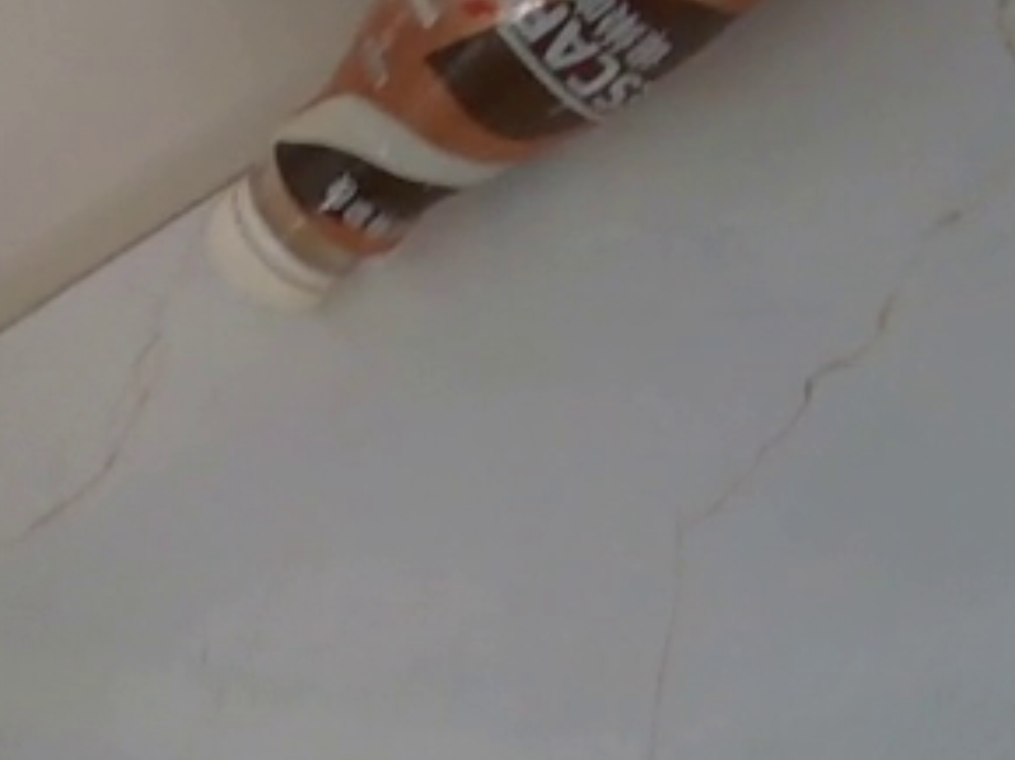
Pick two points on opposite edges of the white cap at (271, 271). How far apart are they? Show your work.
True span ≈ 3.2 cm
Edge pixels: (213, 206), (306, 310)
Span in pixels = √((306 - 213)² + (310 - 206)²) = 140 px
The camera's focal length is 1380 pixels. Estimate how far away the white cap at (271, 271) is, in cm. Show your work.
Distance from the camera = focal length · true span / span in pixels = 1380 · 3.2 / 140 = 31.5 cm
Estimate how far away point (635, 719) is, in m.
0.26
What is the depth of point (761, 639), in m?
0.25
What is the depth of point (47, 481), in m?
0.38
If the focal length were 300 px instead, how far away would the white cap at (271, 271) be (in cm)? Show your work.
Distance from the camera = focal length · true span / span in pixels = 300 · 3.2 / 140 = 6.9 cm
